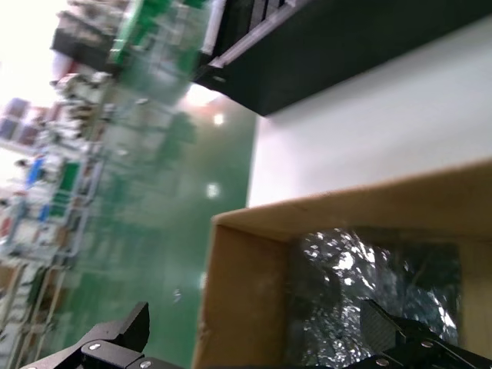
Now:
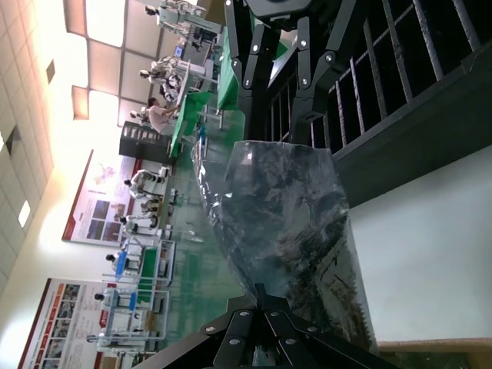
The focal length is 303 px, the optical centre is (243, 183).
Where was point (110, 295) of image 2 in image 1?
[16, 204]
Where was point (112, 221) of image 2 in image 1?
[29, 124]
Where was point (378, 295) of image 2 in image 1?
[347, 188]
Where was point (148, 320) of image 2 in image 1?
[59, 236]
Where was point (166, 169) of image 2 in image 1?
[106, 75]
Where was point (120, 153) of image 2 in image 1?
[53, 47]
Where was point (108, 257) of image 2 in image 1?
[17, 163]
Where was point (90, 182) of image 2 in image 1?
[7, 72]
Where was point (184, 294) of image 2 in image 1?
[103, 216]
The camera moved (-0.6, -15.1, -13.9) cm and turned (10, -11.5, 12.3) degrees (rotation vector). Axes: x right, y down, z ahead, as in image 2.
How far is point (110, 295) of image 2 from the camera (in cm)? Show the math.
In image 1: (16, 204)
Lens distortion: small
Corrected for the turn = (16, 204) rotated by (-10, 11.5, -12.3) degrees = (107, 291)
Disparity in y = 291 - 295 = -4 px, too small to triangulate
Depth by eye ~ 613.3 cm
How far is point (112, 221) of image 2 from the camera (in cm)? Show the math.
In image 1: (29, 124)
Lens distortion: small
Corrected for the turn = (29, 124) rotated by (-10, 11.5, -12.3) degrees = (109, 216)
Disparity in y = 216 - 221 = -5 px, too small to triangulate
Depth by eye ~ 734.8 cm
